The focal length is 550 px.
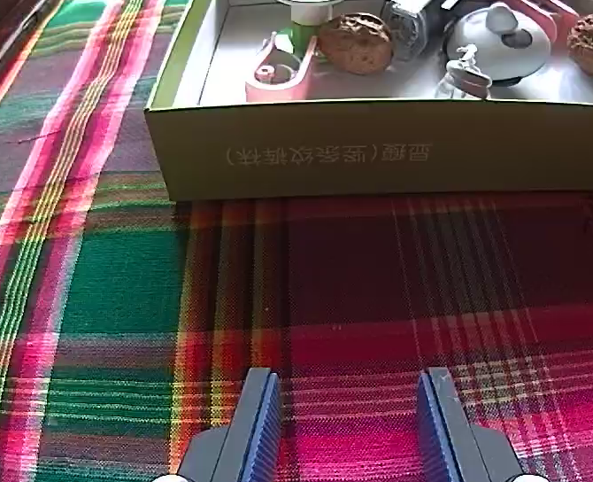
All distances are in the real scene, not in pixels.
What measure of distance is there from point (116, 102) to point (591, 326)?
194 millimetres

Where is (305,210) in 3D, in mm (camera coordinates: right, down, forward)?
(3, -9, 166)

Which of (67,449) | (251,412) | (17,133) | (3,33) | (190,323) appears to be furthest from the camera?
(3,33)

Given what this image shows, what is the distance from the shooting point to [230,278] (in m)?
0.152

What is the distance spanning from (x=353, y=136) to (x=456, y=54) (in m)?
0.089

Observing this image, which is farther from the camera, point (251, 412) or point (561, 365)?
point (561, 365)

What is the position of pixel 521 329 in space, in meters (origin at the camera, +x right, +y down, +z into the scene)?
(0.059, 0.023, 0.133)

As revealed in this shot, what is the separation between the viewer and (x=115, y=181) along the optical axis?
0.181 meters

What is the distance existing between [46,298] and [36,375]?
0.026 metres

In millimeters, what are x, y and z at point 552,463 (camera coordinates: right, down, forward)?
(58, 52, 109)

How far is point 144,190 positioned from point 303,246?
0.195 ft

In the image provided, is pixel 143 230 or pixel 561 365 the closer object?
pixel 561 365

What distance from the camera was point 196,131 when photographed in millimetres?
148

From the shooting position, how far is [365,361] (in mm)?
132

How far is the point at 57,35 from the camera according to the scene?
0.877 feet

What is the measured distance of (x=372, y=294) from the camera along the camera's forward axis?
145mm

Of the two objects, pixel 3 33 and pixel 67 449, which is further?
pixel 3 33

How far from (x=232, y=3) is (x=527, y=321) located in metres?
0.211

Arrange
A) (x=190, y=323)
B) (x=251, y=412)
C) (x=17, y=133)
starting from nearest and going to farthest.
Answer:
(x=251, y=412) < (x=190, y=323) < (x=17, y=133)

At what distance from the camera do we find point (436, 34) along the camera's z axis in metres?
0.210

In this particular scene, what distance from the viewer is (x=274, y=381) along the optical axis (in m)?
0.113

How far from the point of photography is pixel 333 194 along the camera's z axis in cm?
16.5

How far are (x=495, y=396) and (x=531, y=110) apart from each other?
7.7 centimetres
